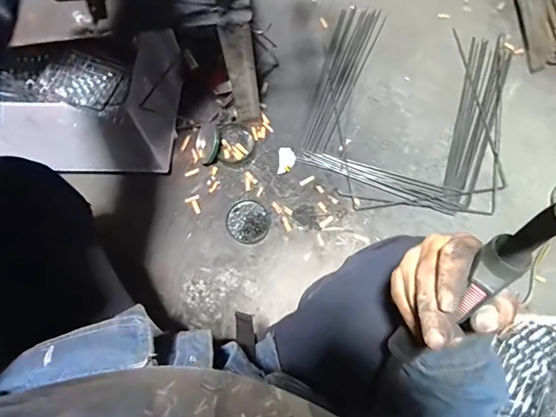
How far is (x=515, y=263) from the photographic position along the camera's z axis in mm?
242

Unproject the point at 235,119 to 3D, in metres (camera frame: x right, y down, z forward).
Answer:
(-0.099, -0.207, 0.958)

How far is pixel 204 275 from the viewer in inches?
35.53

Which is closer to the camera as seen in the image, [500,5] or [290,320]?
[290,320]

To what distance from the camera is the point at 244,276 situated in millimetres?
899

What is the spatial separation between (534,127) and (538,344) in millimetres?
581

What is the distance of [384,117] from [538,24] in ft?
1.378

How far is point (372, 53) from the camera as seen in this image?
1.040 meters

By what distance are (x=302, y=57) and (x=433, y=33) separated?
34.4cm

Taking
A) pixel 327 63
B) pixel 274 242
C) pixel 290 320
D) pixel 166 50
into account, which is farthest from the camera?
pixel 327 63

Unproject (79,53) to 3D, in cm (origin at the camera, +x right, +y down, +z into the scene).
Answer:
(-34.6, -27.0, 72.5)

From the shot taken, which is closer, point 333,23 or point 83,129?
point 83,129

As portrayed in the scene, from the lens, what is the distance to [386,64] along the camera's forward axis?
40.72 inches

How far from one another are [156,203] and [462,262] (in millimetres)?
776

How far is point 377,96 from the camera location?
100.7 cm

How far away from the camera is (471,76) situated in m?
1.007

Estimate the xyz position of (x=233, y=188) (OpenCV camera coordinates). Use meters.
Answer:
(-0.101, -0.045, 0.946)

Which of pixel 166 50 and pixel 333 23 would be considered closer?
pixel 166 50

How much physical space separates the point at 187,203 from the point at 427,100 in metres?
0.635

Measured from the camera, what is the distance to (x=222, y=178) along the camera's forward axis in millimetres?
950

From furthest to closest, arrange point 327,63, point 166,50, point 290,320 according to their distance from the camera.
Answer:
point 327,63
point 166,50
point 290,320

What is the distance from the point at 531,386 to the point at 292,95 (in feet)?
2.466

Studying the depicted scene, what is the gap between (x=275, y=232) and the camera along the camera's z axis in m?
0.918
